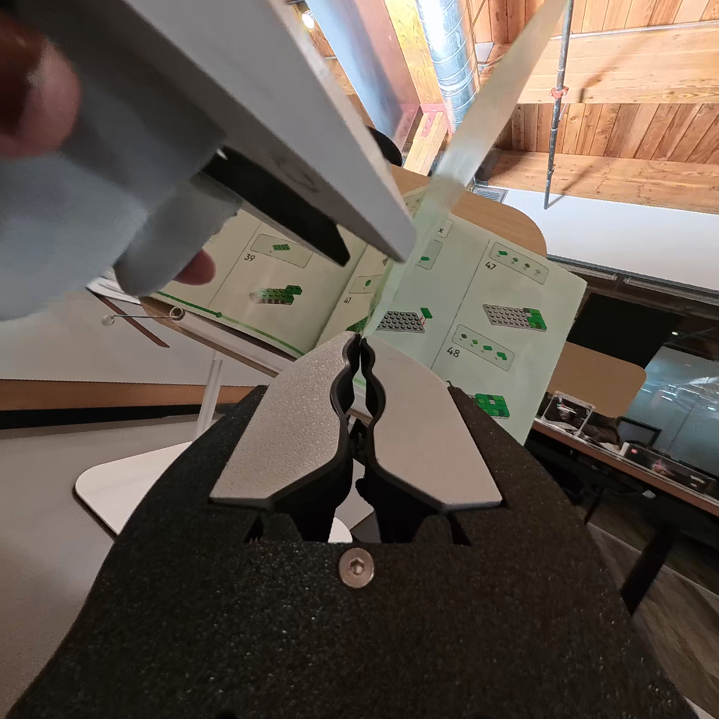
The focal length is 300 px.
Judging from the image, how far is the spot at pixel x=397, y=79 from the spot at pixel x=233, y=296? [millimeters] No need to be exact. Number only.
3108
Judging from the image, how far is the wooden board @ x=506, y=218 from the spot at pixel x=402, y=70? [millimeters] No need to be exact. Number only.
3032
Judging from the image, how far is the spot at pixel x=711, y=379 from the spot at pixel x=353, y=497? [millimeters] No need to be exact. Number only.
3891
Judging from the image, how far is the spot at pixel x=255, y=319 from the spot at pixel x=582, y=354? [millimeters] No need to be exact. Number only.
1445
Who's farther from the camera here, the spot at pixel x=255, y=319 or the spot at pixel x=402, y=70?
spot at pixel x=402, y=70
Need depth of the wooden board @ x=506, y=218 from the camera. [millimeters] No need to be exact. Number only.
276
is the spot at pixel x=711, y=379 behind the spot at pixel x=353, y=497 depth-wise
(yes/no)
yes
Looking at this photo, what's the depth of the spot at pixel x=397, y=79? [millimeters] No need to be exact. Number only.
2416
